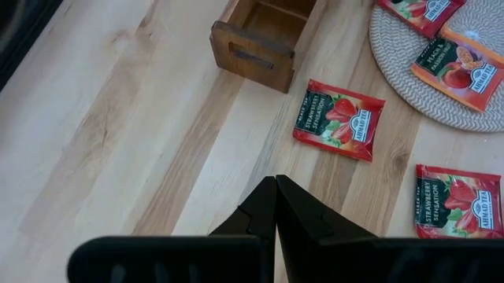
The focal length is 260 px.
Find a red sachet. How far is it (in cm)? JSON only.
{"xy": [457, 211], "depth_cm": 22.1}
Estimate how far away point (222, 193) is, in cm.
23.3
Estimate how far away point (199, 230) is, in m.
0.23
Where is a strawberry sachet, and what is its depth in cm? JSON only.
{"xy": [336, 123], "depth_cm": 24.0}
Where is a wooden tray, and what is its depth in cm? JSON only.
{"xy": [256, 56], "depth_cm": 21.4}
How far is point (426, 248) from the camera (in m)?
0.04
